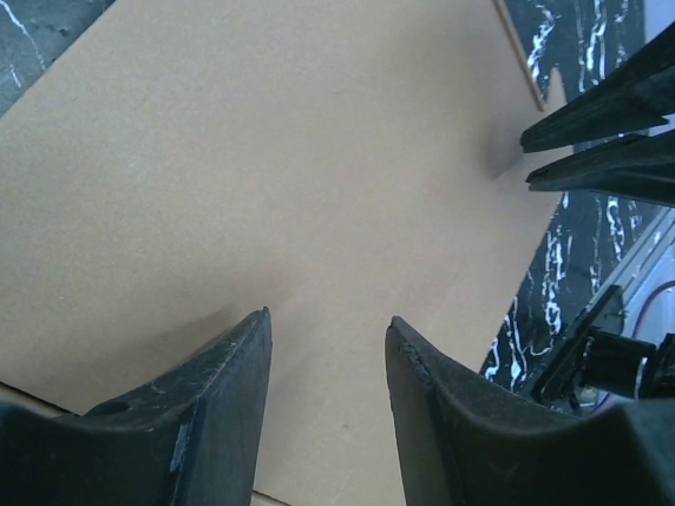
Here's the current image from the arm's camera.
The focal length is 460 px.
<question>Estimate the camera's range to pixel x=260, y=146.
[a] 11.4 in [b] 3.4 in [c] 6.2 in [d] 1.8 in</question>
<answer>c</answer>
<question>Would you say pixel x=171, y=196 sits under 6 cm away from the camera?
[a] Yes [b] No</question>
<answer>b</answer>
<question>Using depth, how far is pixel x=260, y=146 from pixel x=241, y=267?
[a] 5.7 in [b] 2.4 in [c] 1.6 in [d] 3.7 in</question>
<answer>c</answer>
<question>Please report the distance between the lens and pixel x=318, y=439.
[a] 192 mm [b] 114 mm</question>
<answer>a</answer>
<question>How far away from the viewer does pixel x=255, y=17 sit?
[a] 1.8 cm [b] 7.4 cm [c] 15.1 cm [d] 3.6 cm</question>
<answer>c</answer>
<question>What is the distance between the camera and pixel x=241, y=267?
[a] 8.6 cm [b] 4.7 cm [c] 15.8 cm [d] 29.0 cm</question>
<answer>c</answer>
